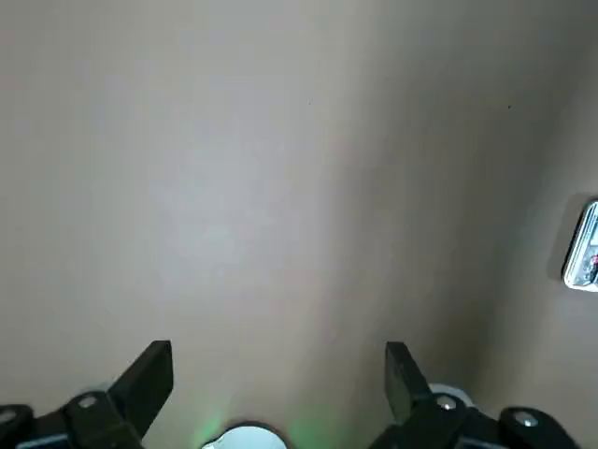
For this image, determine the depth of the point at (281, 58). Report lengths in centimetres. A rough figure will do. Roughly 53 cm from the viewpoint.
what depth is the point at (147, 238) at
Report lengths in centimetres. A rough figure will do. 59 cm.
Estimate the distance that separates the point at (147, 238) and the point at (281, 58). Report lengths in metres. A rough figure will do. Estimated: 0.35 m.
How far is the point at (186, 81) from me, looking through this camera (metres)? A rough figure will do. Its depth is about 0.53 m.
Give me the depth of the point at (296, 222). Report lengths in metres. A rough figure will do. Roughly 0.59 m from the viewpoint.
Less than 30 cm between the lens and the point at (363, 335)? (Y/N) N
